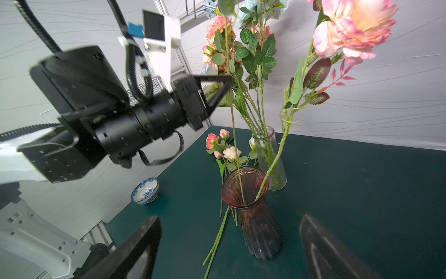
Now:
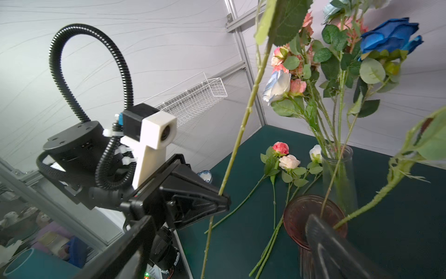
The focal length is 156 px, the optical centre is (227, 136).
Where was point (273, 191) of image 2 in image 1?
[221, 181]
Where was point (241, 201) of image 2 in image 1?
[191, 199]
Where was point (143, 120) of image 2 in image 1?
moved
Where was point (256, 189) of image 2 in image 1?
[206, 183]
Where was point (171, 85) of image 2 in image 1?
hidden
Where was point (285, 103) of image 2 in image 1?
hidden
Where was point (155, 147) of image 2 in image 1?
moved
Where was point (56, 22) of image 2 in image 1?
out of view
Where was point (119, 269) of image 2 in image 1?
on the gripper
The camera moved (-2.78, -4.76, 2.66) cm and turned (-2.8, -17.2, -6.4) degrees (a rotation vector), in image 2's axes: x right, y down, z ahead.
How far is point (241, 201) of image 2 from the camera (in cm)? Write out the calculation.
In image 1: (191, 199)
Lens distortion: small, but non-square pixels can throw off triangulation
Estimated depth ≈ 62.9 cm
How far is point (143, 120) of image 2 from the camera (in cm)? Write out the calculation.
In image 1: it moved, so can't triangulate
Estimated depth ≈ 16.6 cm
